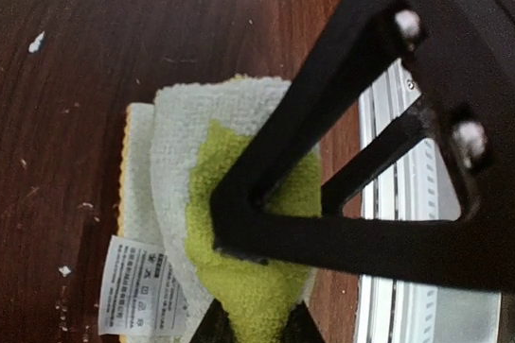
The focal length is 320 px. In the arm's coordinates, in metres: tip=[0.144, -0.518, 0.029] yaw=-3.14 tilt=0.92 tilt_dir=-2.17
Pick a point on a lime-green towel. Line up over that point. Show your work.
Lime-green towel: pixel (258, 296)
Going straight down, the gripper lands at: (218, 297)
Offset right in the picture ≈ -0.014 m, ignoring height (the point only appears right of the landing spot because of the viewpoint)
Offset up in the picture ≈ 0.009 m
Picture right, in the arm's axes = (cos(yaw), sin(yaw)) = (cos(-3.14), sin(-3.14)) = (-1.000, -0.002)
Picture up, in the arm's axes = (-sin(yaw), cos(yaw)) = (0.002, -1.000)
Move = offset right × picture right + offset up × picture up = -0.014 × (-1.000, -0.002) + 0.009 × (0.002, -1.000) = (0.014, -0.009) m
New position = tip + move = (0.144, -0.518) + (0.014, -0.009) = (0.158, -0.527) m
Distance to move = √(0.014² + (-0.009)²) = 0.017 m
Lined up before the move (within 0.02 m)? 0.017 < 0.02, so yes
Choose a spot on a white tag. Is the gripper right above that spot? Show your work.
White tag: pixel (143, 301)
Going straight down, the gripper lands at: (218, 297)
Offset right in the picture ≈ -0.030 m
Offset up in the picture ≈ -0.001 m
Picture right, in the arm's axes = (cos(yaw), sin(yaw)) = (cos(-3.14), sin(-3.14)) = (-1.000, -0.002)
Picture up, in the arm's axes = (-sin(yaw), cos(yaw)) = (0.002, -1.000)
Move = offset right × picture right + offset up × picture up = -0.030 × (-1.000, -0.002) + (-0.001) × (0.002, -1.000) = (0.030, 0.001) m
New position = tip + move = (0.144, -0.518) + (0.030, 0.001) = (0.174, -0.517) m
Distance to move = √(0.030² + 0.001²) = 0.030 m
Lined up (within 0.02 m)? 0.030 ≥ 0.02, so no
